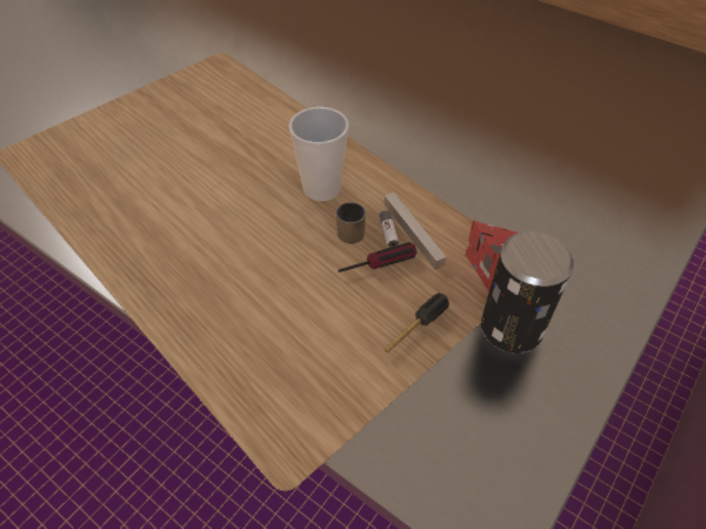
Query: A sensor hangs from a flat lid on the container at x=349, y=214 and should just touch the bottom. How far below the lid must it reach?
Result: 3.1 centimetres
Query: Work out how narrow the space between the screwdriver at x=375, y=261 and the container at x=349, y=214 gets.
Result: 3.2 centimetres
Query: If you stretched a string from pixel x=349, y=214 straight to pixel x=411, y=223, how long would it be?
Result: 7.6 centimetres
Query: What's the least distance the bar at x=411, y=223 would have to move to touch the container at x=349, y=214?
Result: 4.3 centimetres
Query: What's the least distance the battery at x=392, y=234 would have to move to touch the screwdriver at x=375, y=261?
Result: 0.7 centimetres
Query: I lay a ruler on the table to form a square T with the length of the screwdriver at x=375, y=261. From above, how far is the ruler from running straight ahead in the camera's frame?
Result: 21 degrees
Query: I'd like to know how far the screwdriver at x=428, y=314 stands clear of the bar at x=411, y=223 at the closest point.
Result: 4.4 centimetres
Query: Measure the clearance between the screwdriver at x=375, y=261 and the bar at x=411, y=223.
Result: 0.9 centimetres
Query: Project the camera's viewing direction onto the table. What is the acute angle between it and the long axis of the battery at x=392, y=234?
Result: 9 degrees
